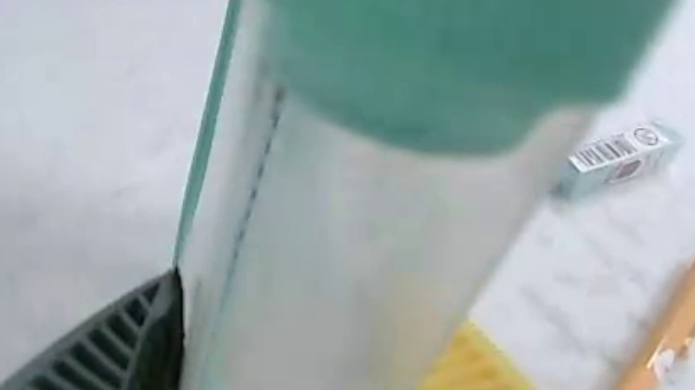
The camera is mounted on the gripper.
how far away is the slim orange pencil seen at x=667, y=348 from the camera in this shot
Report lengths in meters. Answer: about 0.270 m
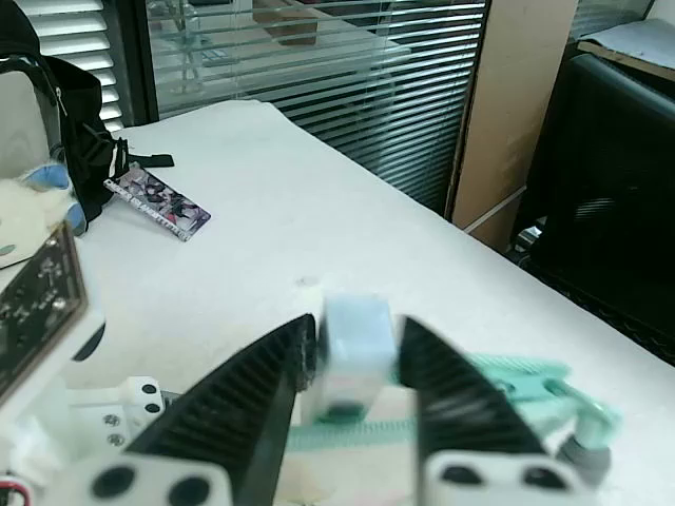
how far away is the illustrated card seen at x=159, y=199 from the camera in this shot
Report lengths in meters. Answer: about 0.492 m
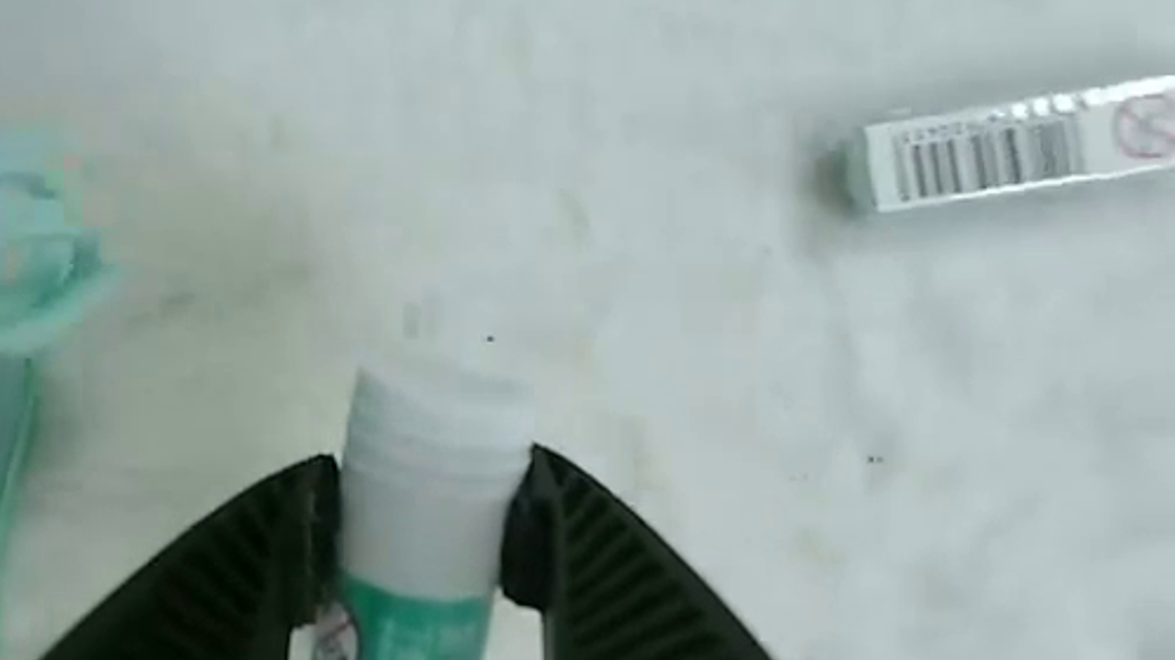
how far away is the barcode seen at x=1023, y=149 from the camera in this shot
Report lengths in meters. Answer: about 0.193 m
